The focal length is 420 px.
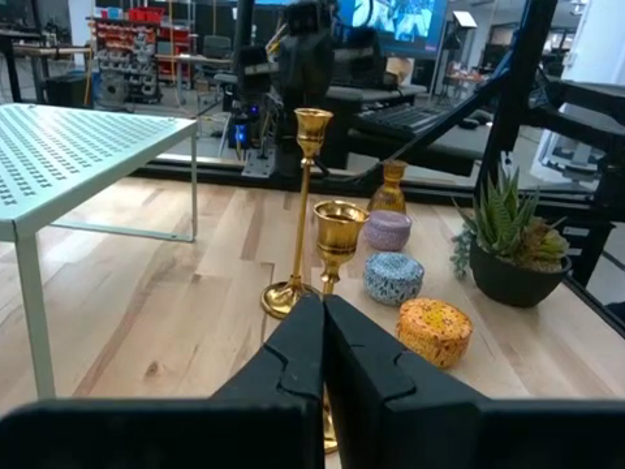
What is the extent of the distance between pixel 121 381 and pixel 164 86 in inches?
142.06

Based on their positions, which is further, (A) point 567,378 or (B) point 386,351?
(A) point 567,378

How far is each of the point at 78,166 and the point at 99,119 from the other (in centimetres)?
17.2

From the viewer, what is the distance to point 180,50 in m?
3.368

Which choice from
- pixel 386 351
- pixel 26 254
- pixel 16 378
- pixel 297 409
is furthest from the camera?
pixel 16 378

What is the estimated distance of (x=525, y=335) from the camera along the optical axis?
0.435 m

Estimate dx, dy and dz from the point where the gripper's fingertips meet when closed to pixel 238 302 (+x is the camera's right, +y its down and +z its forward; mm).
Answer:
(-81, 52, 330)

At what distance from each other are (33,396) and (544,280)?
48.2 centimetres

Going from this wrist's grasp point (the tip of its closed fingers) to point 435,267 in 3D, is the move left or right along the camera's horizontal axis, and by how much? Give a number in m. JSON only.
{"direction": "right", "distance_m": 0.153}

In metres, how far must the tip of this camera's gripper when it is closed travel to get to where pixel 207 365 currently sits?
0.278

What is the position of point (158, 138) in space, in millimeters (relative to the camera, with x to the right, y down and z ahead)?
(-145, -89, 384)

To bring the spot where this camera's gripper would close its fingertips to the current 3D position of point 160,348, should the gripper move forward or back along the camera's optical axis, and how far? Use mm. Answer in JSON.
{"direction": "forward", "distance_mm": 256}

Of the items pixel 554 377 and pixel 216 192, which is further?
pixel 216 192

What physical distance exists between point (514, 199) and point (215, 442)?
0.484 metres

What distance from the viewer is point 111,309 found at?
406mm

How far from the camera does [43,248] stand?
0.495 metres

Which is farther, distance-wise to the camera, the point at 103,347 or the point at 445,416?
the point at 103,347

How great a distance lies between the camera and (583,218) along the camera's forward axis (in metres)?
0.780

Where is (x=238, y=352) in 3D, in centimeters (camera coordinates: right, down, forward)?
(-6.7, 10.6, 37.5)

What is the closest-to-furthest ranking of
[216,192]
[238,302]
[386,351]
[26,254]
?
[386,351]
[26,254]
[238,302]
[216,192]

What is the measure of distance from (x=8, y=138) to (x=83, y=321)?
17.6 centimetres

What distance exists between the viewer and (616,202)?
77.2 centimetres

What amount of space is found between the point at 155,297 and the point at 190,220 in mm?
193

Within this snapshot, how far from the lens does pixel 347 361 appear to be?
7.8 cm

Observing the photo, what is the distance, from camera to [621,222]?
0.782 meters

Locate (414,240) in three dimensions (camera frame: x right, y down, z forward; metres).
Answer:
(0.144, 0.008, 0.614)

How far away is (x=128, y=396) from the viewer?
0.313m
